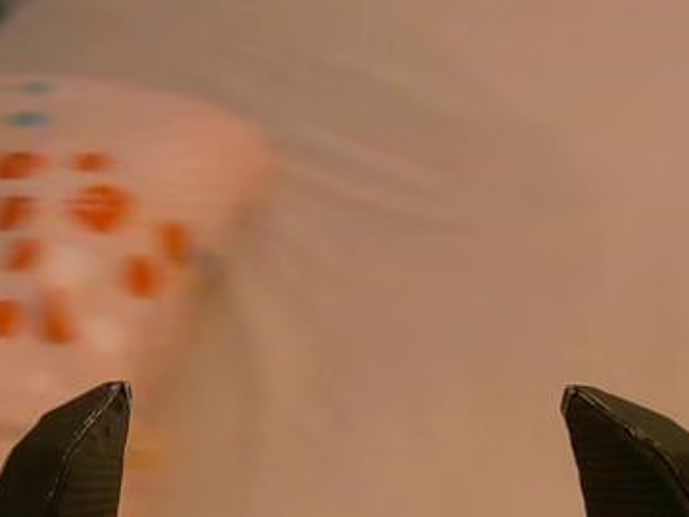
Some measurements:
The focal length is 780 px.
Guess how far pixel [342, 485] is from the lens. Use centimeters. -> About 44.1 cm
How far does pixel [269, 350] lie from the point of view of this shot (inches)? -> About 20.3 in
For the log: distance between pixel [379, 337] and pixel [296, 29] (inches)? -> About 17.1 in
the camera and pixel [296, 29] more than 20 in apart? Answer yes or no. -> Yes
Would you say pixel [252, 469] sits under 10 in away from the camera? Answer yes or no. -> No
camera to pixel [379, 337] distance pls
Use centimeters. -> About 51.7 cm
